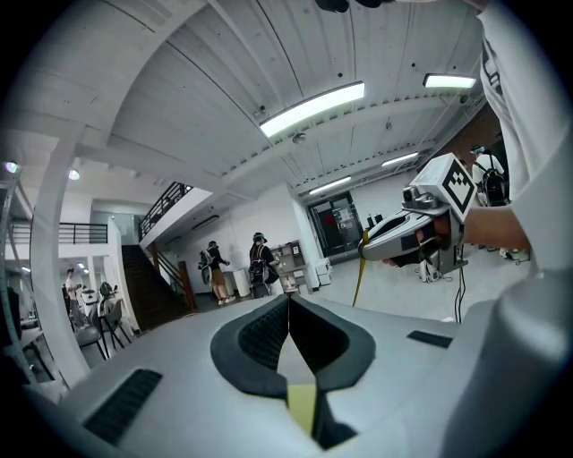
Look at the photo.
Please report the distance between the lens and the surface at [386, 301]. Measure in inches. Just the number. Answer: 65.1
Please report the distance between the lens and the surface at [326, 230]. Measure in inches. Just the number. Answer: 195.6
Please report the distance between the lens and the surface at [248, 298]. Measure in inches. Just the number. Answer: 117.8
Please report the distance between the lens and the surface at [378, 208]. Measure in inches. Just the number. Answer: 174.1
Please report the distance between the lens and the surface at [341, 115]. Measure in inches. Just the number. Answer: 68.4
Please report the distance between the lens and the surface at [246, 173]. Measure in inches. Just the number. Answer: 93.2
